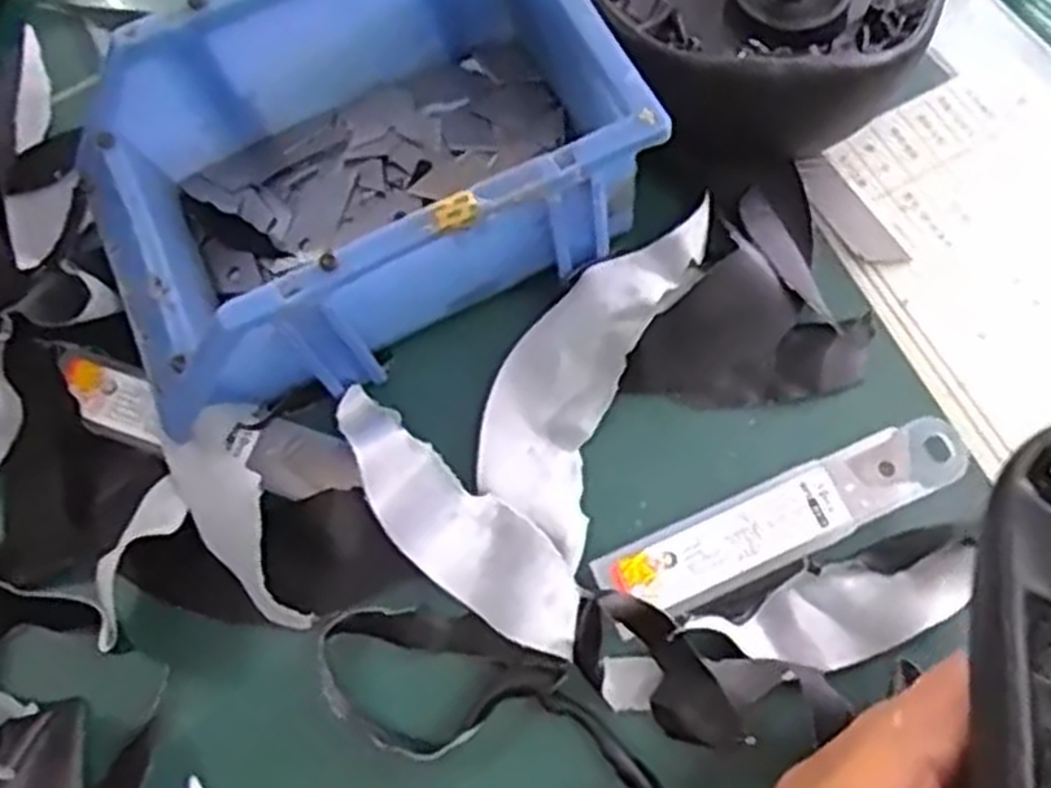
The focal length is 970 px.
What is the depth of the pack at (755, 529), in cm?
30.3
